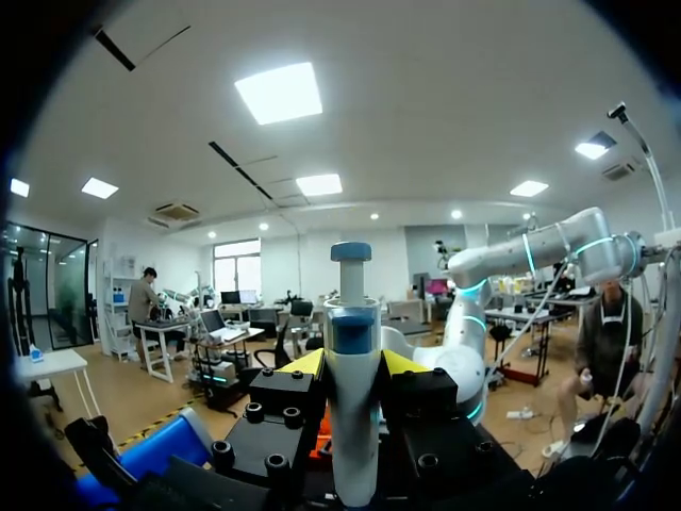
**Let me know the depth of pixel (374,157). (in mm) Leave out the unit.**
2501

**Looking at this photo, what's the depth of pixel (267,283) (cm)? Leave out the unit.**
516

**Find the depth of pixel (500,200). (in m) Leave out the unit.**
3.81

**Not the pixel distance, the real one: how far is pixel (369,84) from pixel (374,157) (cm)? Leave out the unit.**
117

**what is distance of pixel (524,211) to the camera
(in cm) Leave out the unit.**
422

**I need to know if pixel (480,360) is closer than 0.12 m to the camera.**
No.

